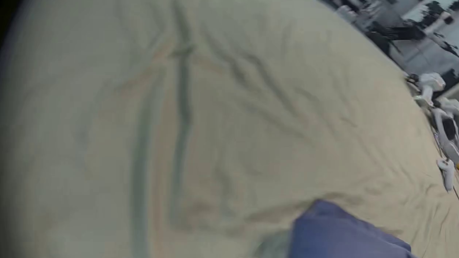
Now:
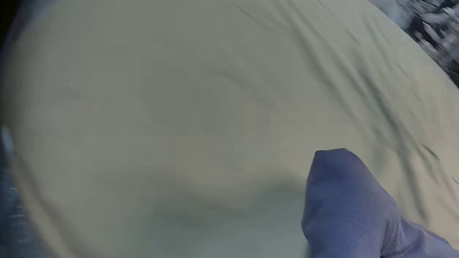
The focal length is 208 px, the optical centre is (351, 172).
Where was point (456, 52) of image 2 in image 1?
[378, 14]
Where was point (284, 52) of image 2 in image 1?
out of view
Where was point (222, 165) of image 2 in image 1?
out of view
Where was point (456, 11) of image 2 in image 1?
out of view
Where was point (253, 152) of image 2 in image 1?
out of view
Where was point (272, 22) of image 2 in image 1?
out of view
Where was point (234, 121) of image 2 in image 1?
out of view
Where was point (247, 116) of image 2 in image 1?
out of view
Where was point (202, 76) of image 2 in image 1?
out of view
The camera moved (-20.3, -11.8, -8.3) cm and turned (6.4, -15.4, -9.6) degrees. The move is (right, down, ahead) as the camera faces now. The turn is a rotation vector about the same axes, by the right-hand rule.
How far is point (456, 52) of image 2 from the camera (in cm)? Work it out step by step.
Same point in image 1: (378, 14)
Lens distortion: too large to triangulate
Depth by eye ≈ 333.8 cm
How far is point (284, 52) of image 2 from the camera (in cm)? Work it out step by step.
Same point in image 1: out of view, so can't triangulate
Depth by eye ≈ 25.2 cm
